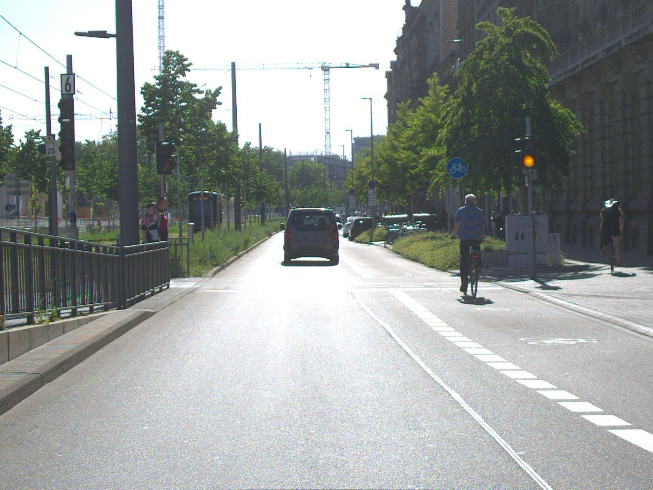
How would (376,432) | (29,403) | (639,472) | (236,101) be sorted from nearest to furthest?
(639,472) → (376,432) → (29,403) → (236,101)

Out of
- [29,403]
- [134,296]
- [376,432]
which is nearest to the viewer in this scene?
[376,432]

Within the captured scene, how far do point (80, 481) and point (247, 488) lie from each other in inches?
38.9

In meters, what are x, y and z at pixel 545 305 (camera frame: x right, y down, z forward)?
(3.48, 0.96, 22.25)

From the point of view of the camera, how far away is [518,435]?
31.7 feet

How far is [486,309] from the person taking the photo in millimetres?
21547

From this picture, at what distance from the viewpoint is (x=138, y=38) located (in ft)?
79.4

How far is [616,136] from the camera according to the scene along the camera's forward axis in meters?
47.7

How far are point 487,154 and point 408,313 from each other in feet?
64.0

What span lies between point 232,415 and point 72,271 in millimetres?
6860

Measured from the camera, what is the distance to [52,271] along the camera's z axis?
15.3m

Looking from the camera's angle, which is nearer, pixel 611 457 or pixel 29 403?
pixel 611 457

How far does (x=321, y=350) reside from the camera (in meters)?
15.2

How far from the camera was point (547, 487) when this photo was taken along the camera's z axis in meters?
7.73

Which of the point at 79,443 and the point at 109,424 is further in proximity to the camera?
the point at 109,424

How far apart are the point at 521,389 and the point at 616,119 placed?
36.8 metres

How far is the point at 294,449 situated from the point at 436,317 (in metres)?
11.0

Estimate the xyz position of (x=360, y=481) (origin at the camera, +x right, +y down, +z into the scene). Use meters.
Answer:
(0.19, 1.33, 7.92)

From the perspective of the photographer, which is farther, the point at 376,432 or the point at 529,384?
the point at 529,384

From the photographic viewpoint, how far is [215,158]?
50.4 meters

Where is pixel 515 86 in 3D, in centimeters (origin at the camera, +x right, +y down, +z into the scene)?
(530, -441, 3926)

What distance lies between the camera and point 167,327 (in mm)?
18037

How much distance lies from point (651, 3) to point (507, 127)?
260 inches
